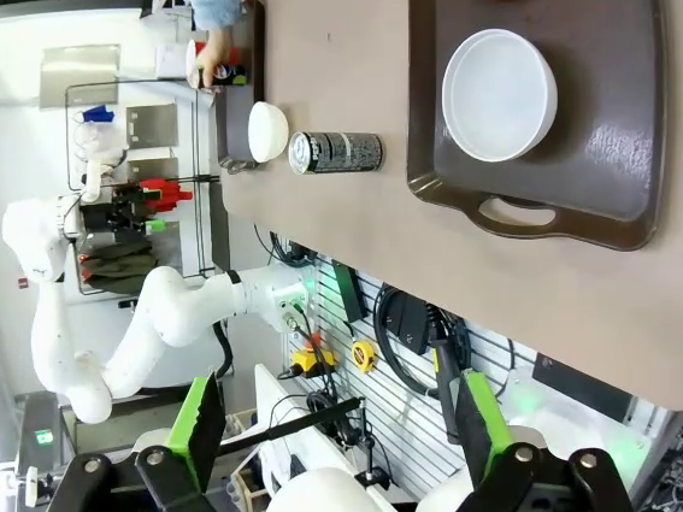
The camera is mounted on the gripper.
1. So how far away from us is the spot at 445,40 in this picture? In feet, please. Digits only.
1.4
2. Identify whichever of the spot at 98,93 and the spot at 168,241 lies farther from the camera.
spot at 168,241
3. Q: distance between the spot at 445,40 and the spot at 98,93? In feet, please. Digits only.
12.9
